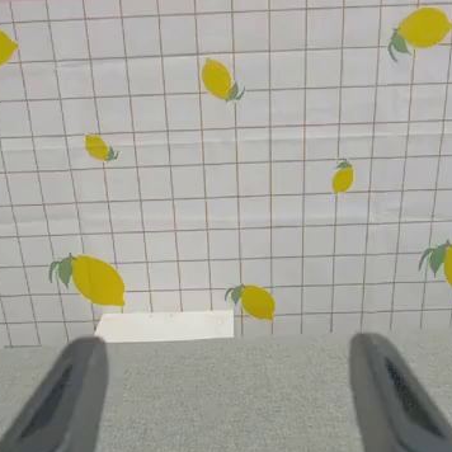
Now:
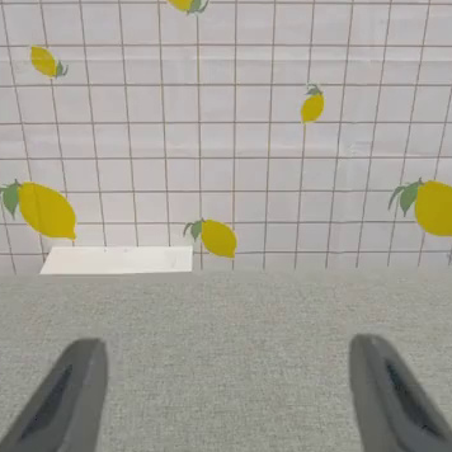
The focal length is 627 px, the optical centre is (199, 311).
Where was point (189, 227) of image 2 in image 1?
[230, 293]
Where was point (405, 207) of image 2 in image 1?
[435, 268]
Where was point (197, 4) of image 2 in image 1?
[234, 92]
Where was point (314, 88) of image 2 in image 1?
[343, 162]
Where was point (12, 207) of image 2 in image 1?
[66, 278]
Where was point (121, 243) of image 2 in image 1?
[166, 308]
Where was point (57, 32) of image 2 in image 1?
[109, 122]
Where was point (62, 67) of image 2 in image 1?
[114, 152]
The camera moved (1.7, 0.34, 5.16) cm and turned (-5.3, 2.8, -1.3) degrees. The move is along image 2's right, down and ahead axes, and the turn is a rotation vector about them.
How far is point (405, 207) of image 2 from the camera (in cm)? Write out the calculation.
Same point in image 1: (435, 268)
Lens distortion: small
With the camera's turn undone = (435, 268) rotated by (5.3, -2.8, 1.3) degrees = (404, 215)
Disparity in y = 215 − 207 = 8 px, too small to triangulate
Depth ≈ 85.8 cm
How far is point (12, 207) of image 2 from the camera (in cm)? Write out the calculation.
Same point in image 1: (66, 278)
Lens distortion: small
With the camera's turn undone = (66, 278) rotated by (5.3, -2.8, 1.3) degrees = (34, 215)
Disparity in x = 34 − 12 = 22 px
Pixels from centre = 34 − 199 = -165 px
Depth = (focal length × move right − pixels from centre × move ahead) ÷ disparity = (627 × 1.7 − (-165) × 5.16) ÷ 22 = (1065.9 − (-851.4)) ÷ 22 = 1917.3 ÷ 22 = 87.1 cm
